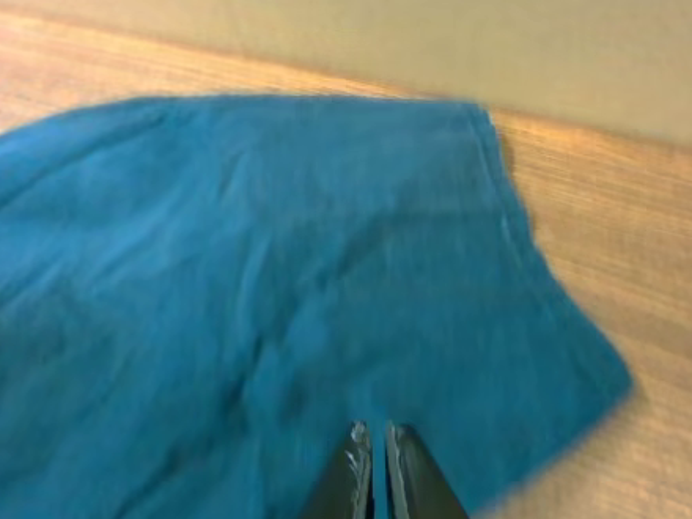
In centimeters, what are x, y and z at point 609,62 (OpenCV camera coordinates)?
(11.9, -8.9, 21.9)

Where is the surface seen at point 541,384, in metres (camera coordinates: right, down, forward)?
(0.078, 0.050, 0.196)

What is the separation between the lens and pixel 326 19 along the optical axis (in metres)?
0.269

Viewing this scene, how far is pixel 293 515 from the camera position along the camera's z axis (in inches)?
7.35

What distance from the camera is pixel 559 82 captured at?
0.240 metres

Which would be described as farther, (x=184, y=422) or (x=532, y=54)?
(x=532, y=54)

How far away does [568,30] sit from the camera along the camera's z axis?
0.705 feet

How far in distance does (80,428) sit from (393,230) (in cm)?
15.4

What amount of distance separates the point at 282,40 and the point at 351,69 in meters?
0.043

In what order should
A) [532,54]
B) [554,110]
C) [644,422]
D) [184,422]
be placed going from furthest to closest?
1. [554,110]
2. [532,54]
3. [184,422]
4. [644,422]

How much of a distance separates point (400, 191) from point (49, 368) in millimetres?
174

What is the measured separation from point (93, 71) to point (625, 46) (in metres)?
0.302

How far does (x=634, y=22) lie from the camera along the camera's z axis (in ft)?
0.654

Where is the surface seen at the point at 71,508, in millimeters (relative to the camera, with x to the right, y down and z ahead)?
(-101, 93, 198)

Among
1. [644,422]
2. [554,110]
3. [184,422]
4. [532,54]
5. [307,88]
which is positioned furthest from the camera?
[307,88]

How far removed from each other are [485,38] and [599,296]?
13.1cm

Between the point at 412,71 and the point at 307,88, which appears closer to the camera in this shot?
the point at 412,71

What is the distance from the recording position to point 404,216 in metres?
0.241

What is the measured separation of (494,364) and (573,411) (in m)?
0.034

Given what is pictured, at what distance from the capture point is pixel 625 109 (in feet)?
0.776

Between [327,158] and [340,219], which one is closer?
[340,219]

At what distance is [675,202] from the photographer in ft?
0.744

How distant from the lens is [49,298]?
24.4cm
